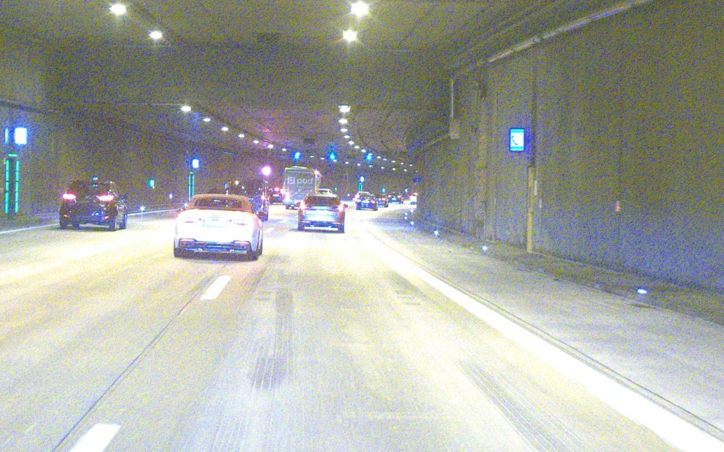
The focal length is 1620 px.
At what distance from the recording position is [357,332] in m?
17.2

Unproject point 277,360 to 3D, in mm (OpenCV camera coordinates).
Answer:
(-742, 1185, 14285)

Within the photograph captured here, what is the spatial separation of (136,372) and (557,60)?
2909 centimetres

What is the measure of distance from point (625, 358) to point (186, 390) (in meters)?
4.89

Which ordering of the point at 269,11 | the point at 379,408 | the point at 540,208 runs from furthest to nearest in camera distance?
the point at 269,11 > the point at 540,208 > the point at 379,408

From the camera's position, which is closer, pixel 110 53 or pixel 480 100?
pixel 480 100

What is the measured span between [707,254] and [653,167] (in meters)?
4.24

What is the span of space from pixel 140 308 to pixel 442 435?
10101mm

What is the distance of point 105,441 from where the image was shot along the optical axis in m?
9.64

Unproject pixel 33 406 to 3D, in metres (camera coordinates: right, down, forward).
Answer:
(-2.27, 1.24, 11.11)

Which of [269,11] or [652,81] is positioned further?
[269,11]

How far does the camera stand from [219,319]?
60.9 feet

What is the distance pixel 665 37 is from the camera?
93.1 feet

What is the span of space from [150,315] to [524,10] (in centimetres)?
2824

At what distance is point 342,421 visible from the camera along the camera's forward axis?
423 inches

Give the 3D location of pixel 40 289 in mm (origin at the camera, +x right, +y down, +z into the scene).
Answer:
(-4530, 890, 22681)

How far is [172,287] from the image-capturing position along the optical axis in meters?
24.0

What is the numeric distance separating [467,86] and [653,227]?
35811 mm

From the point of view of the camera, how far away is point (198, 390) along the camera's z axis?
478 inches

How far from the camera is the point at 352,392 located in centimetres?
1216

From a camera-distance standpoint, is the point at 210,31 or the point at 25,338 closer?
the point at 25,338

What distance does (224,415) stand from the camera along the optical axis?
10812 millimetres

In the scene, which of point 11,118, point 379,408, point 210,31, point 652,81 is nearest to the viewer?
point 379,408
